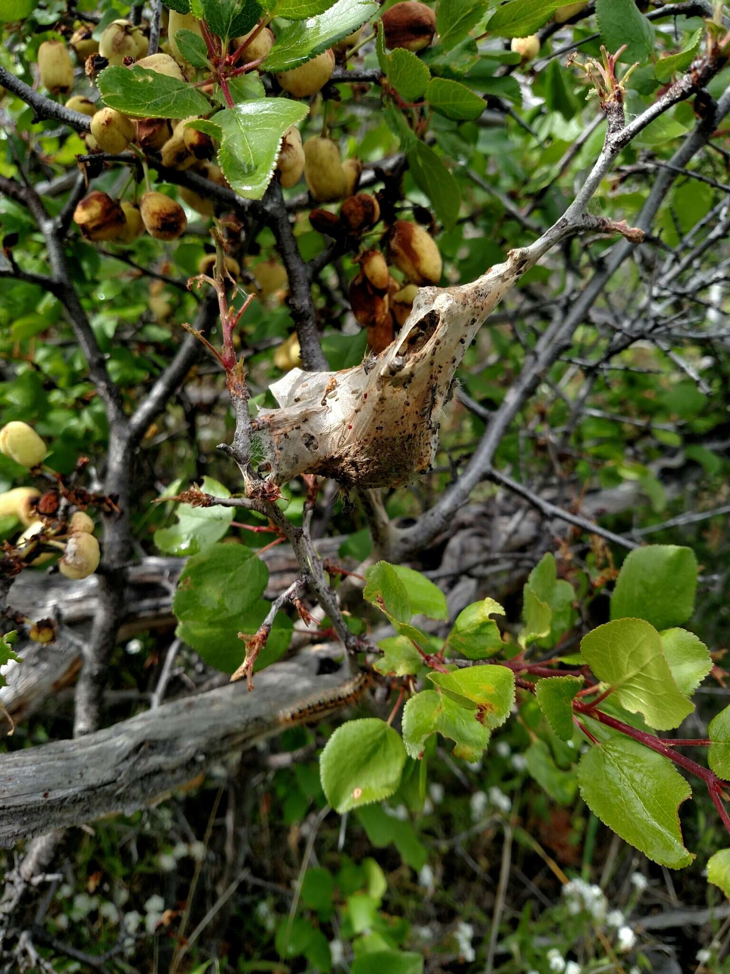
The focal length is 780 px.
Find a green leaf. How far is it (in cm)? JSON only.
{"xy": [637, 798], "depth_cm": 24.4}
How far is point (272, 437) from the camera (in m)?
0.245
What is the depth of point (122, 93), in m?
0.238
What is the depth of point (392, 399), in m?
0.237
